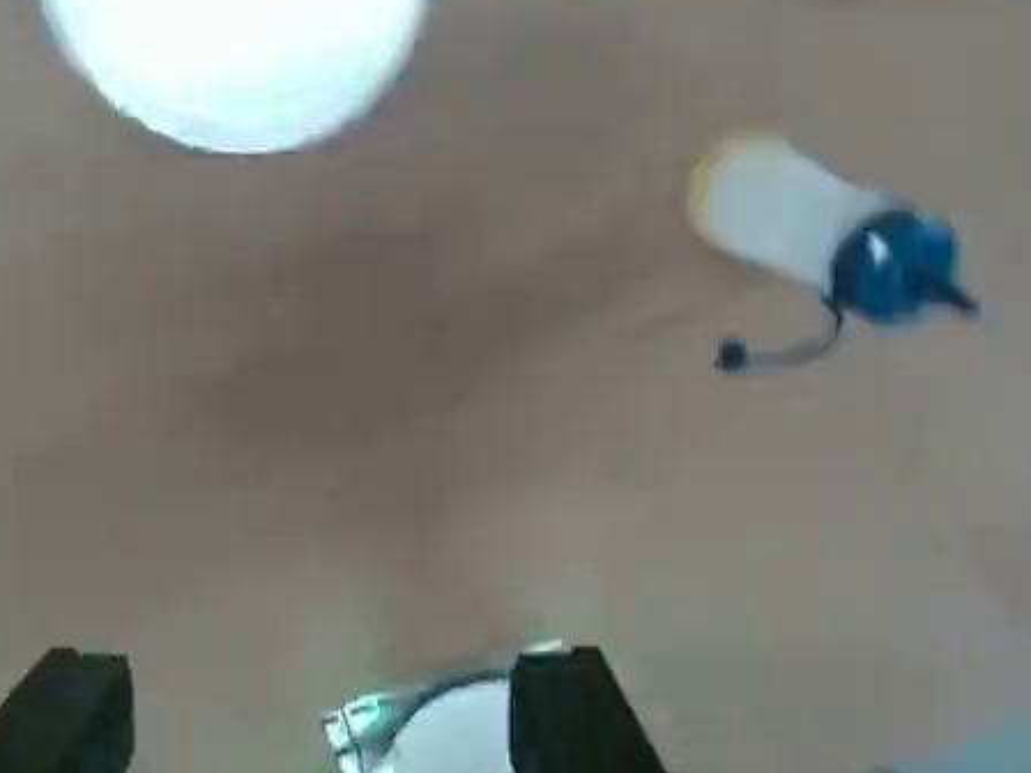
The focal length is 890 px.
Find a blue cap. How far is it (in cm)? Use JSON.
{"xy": [896, 261], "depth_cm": 39.9}
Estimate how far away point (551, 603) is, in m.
0.68
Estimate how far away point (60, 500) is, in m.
0.56
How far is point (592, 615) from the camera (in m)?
0.69
